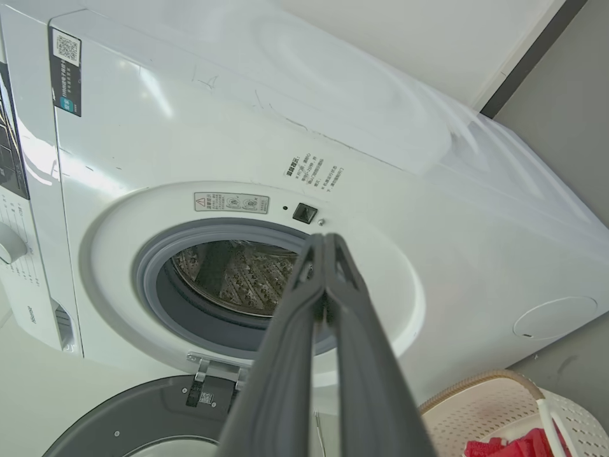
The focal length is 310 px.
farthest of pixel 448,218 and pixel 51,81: Pixel 448,218
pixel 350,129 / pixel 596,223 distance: 18in
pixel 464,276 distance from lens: 15in
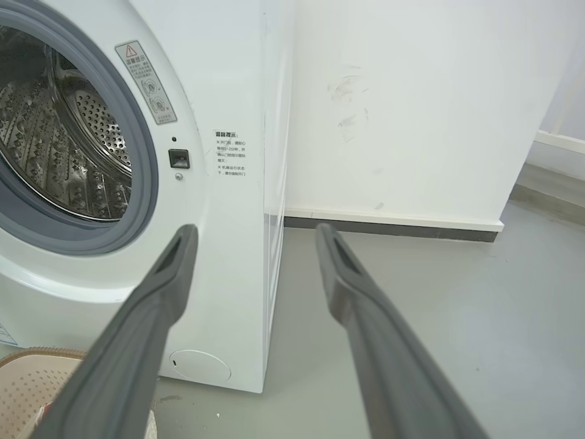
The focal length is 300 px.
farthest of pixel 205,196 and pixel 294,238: Pixel 294,238
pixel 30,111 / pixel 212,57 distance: 25in
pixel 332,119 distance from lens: 34in
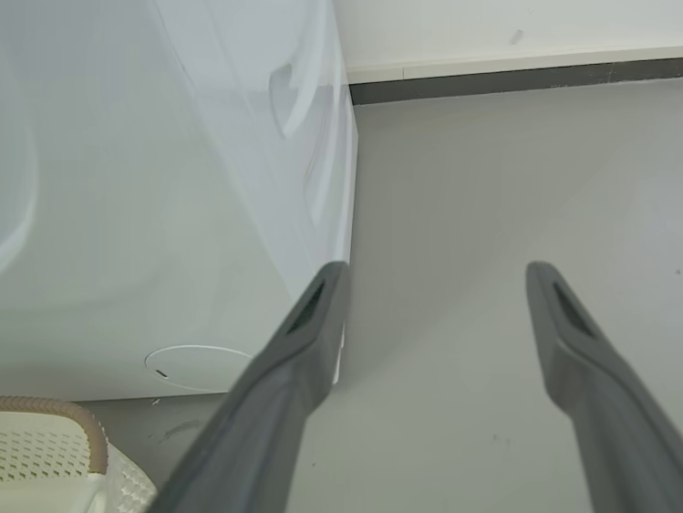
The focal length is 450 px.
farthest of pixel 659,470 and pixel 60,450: Pixel 60,450
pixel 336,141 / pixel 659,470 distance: 23in
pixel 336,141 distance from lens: 24in
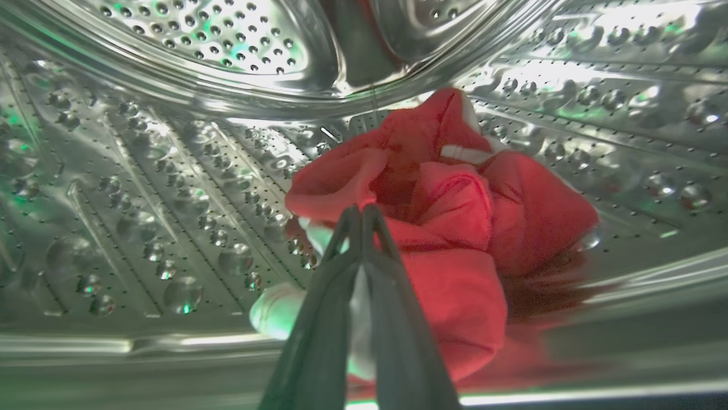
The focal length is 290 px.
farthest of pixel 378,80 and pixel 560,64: Pixel 378,80
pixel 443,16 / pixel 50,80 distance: 14in
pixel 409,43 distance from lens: 12in
